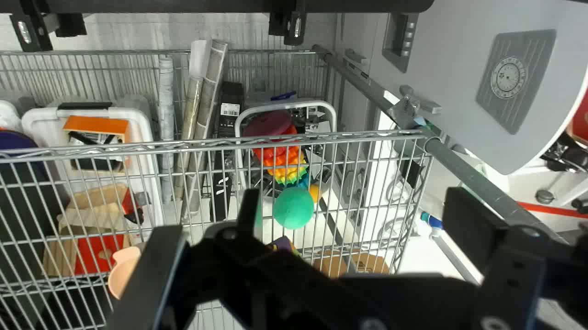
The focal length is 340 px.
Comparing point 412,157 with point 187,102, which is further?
point 187,102

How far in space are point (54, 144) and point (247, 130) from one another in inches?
18.80

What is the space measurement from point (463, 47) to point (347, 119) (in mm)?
533

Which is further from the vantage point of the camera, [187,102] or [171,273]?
[187,102]

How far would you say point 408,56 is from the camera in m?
0.694

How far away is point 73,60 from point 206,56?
351mm

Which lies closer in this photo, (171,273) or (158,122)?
(171,273)

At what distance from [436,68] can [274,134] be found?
0.438 m

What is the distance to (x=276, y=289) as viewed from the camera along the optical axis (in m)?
0.085

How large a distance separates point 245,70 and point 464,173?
2.419ft

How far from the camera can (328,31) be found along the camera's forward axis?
105.3 centimetres

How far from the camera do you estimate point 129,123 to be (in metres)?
0.851

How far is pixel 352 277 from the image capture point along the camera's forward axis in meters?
0.094

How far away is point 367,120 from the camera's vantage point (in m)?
0.932

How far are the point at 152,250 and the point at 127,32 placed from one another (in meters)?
0.994

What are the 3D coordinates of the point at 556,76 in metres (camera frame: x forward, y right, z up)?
(0.402, 0.312, 0.107)

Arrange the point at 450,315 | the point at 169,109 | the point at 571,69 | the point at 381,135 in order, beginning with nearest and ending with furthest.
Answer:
the point at 450,315 → the point at 571,69 → the point at 381,135 → the point at 169,109

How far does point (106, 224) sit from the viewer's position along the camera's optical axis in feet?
2.714

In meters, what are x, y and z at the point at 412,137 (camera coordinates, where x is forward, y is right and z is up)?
(0.557, 0.194, 0.048)

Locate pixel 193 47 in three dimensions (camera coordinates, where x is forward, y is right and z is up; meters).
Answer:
(0.953, -0.287, 0.336)

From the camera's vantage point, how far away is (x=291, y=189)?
54.4cm

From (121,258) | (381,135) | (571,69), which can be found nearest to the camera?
(571,69)

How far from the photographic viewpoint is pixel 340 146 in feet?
3.583
